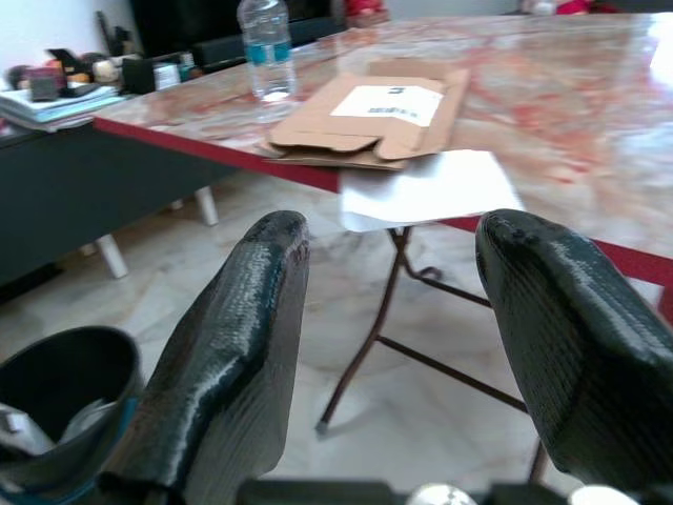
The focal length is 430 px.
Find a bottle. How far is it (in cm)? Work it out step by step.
Position in the image: (263, 18)
Opposite edges: (245, 52), (290, 47)
Span in pixels = √((290 - 245)² + (52 - 47)²) = 45 px
Real span ≈ 5.5 cm
Depth = focal length · real span / span in pixels = 430 · 5.5 / 45 = 52.6 cm
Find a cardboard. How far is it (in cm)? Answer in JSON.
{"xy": [384, 118], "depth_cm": 40.3}
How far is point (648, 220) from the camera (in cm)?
25.7
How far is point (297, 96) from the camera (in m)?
0.549
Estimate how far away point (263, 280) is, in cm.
6.3
